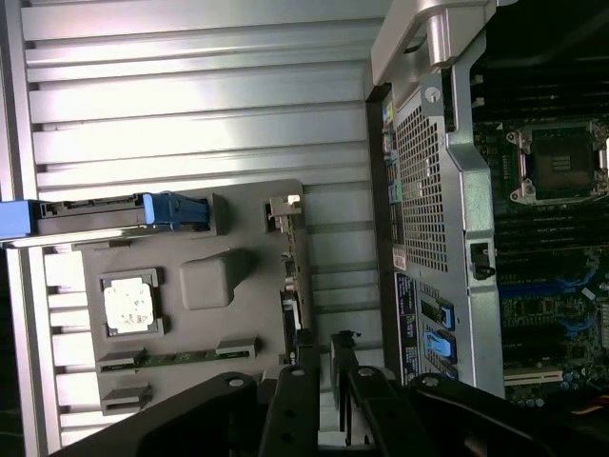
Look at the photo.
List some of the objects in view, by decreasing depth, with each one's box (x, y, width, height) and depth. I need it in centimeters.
gray foam tray: [83, 180, 220, 224]; 36.5 cm
green RAM module: [100, 350, 148, 22]; 35.1 cm
green computer motherboard: [476, 118, 133, 289]; 35.1 cm
CPU processor: [100, 268, 67, 71]; 34.8 cm
silver computer case: [364, 0, 139, 396]; 29.7 cm

